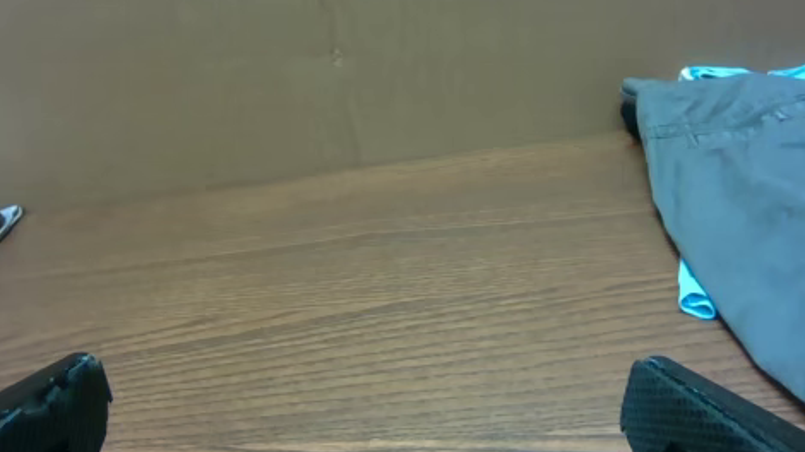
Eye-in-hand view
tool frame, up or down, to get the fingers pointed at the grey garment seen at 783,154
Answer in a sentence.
For pointing at the grey garment seen at 783,154, the required vertical shift in the tool frame is down.
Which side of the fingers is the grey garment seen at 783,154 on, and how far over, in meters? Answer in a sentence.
To be in line with the grey garment seen at 783,154, the fingertips should slide 0.302 m to the right.
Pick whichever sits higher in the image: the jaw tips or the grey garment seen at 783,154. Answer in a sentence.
The grey garment seen at 783,154 is higher in the image.
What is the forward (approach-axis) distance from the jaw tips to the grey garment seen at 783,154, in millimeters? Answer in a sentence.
Depth-wise, along the approach, the grey garment seen at 783,154 lies in front of the fingers by 301 mm.
